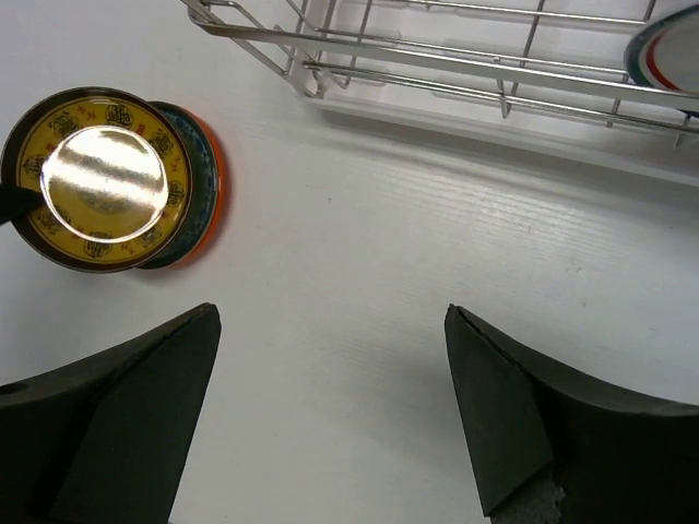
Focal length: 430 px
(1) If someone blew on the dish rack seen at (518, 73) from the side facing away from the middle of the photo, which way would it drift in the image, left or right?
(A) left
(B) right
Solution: (A) left
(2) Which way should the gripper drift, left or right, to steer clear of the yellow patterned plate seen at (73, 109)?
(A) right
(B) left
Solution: (A) right
